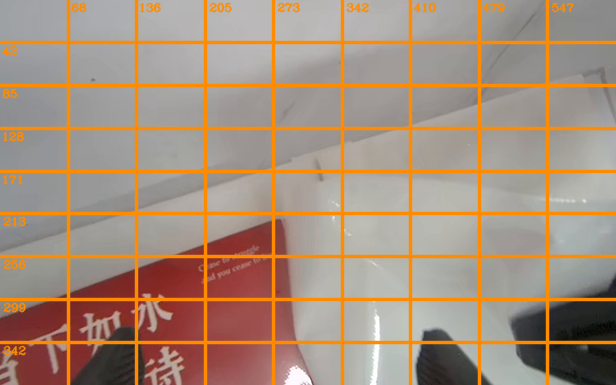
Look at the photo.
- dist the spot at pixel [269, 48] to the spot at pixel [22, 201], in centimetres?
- Approx. 13.0cm.
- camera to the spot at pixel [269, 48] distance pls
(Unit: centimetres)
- Approx. 21.0cm.
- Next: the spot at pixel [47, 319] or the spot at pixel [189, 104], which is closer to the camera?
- The spot at pixel [47, 319].
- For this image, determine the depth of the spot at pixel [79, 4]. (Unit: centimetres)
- Approx. 18.3cm.
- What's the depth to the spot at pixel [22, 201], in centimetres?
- Approx. 17.7cm.
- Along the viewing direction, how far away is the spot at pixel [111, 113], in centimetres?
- Approx. 18.7cm.
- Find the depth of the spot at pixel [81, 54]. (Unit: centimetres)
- Approx. 18.3cm.
